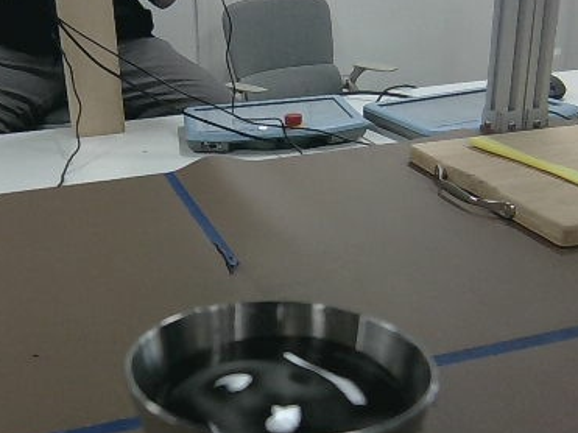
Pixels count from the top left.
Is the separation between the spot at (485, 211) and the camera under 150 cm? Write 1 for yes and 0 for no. 1
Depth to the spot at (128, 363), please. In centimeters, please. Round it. 19 cm
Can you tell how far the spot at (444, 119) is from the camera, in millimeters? 1210 mm
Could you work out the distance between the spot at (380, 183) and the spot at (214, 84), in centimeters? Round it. 92 cm
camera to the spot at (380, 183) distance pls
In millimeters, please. 693 mm
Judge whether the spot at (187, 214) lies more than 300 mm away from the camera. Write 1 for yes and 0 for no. 1
